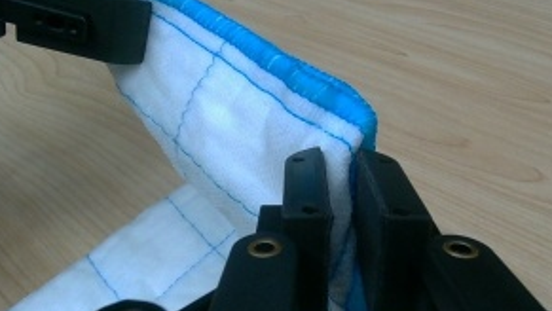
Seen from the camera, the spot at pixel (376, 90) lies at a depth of 27.3 centimetres.
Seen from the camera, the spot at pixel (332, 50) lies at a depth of 31.2 centimetres.
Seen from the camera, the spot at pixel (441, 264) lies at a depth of 6.4 centimetres.
